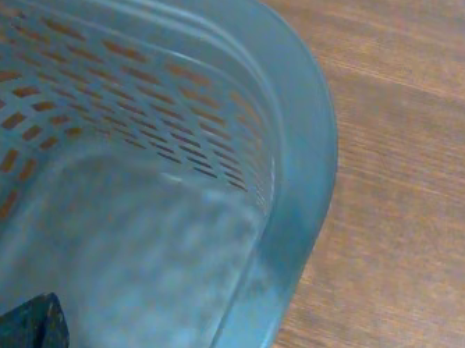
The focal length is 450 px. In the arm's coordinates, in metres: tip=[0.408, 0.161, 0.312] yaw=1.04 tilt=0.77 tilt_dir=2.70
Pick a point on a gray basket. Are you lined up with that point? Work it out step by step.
Gray basket: pixel (89, 135)
Going straight down, the gripper lands at: (320, 305)
Gap right in the image ≈ -0.216 m
Gap up in the image ≈ 0.150 m
Image right, in the arm's axes = (cos(yaw), sin(yaw)) = (cos(1.04), sin(1.04)) = (0.506, 0.862)
Image up, in the arm's axes = (-sin(yaw), cos(yaw)) = (-0.862, 0.506)
Move = gap right · image right + gap up · image up = -0.216 · (0.506, 0.862) + 0.150 · (-0.862, 0.506) = (-0.239, -0.110) m
Goal = tip + move = (0.408, 0.161) + (-0.239, -0.110) = (0.169, 0.051) m
Distance to move = √((-0.239)² + (-0.110)²) = 0.263 m
Lined up (within 0.02 m)? 0.263 ≥ 0.02, so no
